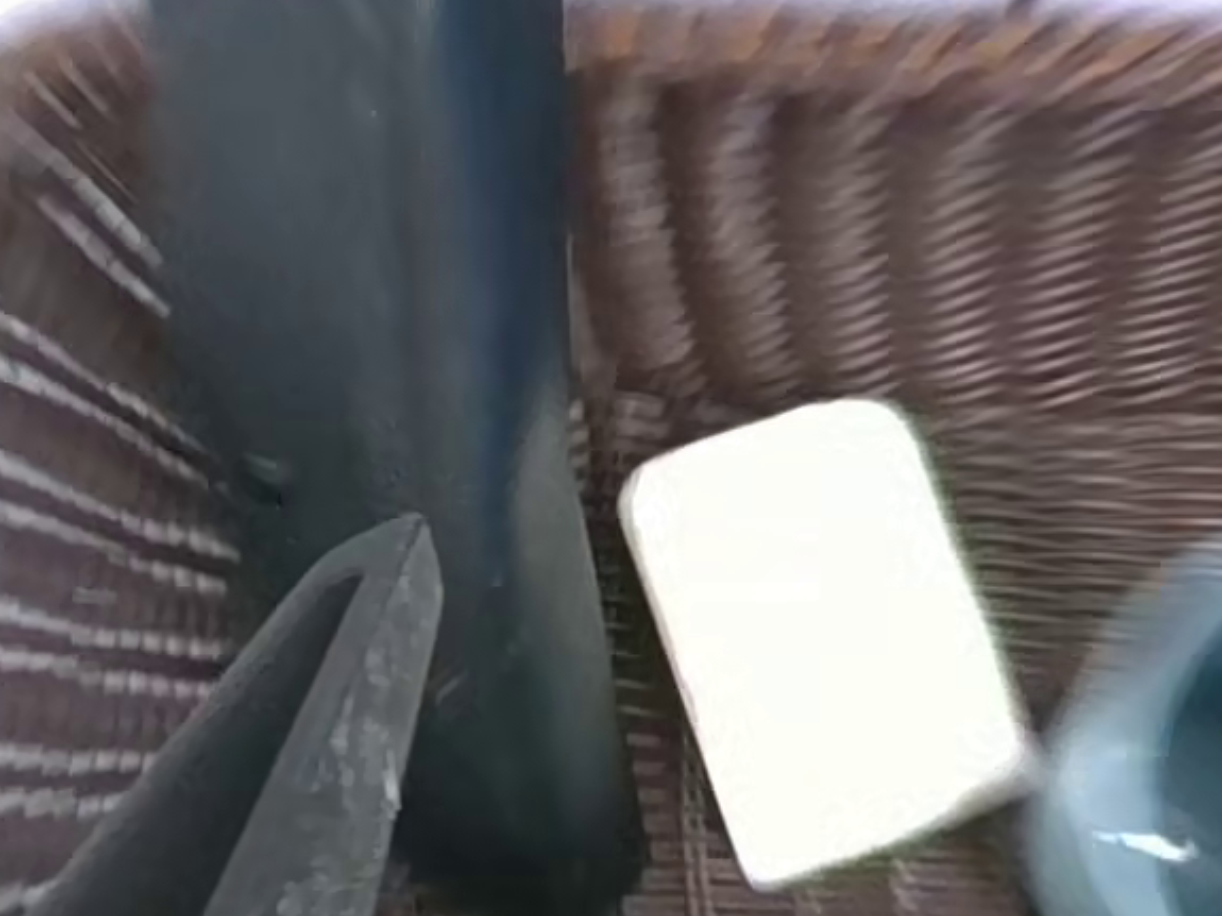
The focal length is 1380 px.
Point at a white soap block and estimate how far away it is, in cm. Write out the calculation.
Pixel: (806, 579)
Opposite edges: (752, 425), (899, 840)
Size in the image = sqrt((899 - 752)^2 + (840 - 425)^2) = 440 px
Physical size: about 9.2 cm
Distance from the camera = focal length * physical size / size in the image = 1380 * 9.2 / 440 = 28.9 cm
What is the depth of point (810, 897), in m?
0.290
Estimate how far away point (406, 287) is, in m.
0.195
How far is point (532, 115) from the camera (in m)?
0.202
